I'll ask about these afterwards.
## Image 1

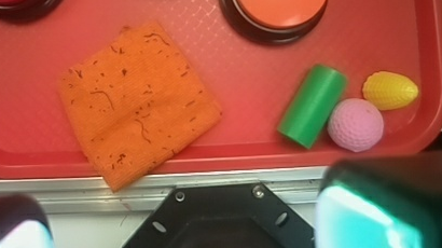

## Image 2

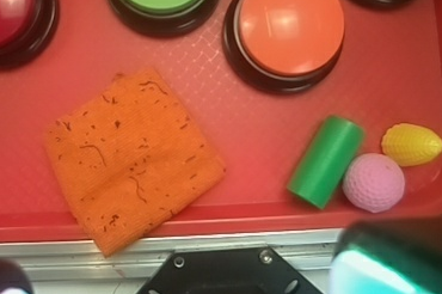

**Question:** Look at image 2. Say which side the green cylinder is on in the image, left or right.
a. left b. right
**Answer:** b.

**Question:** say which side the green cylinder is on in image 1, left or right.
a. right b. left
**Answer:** a.

